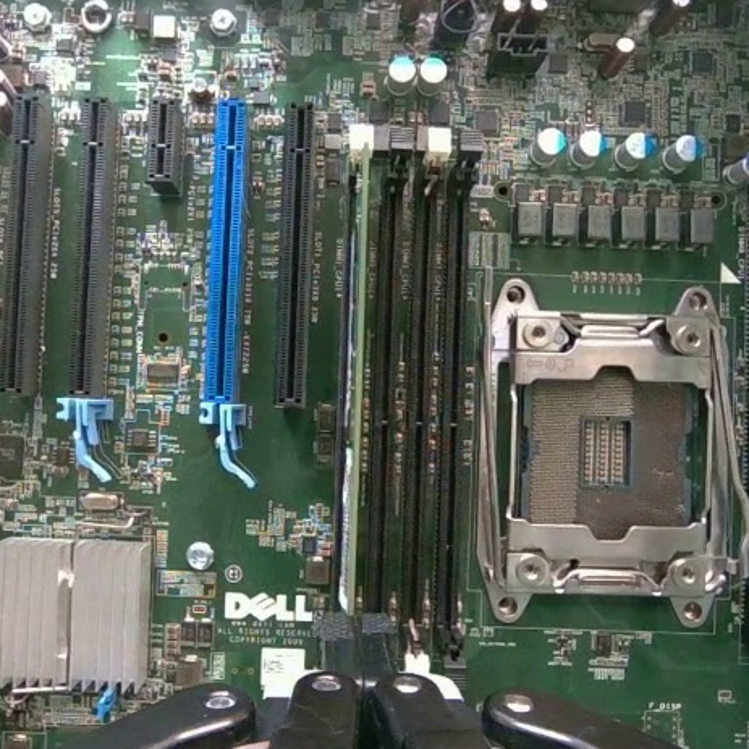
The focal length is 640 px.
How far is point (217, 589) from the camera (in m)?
0.195
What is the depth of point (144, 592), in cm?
19.0
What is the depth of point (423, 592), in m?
0.191
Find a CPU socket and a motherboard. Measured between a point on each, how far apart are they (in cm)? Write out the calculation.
CPU socket: at (612, 489), depth: about 19.3 cm
Motherboard: at (279, 324), depth: about 19.4 cm
Difference across the image: about 11.3 cm
Depth difference = 19.4 - 19.3 = 0.1 cm
Distance = sqrt(difference across the image^2 + depth difference^2) = sqrt(11.3^2 + 0.1^2) = 11.3 cm
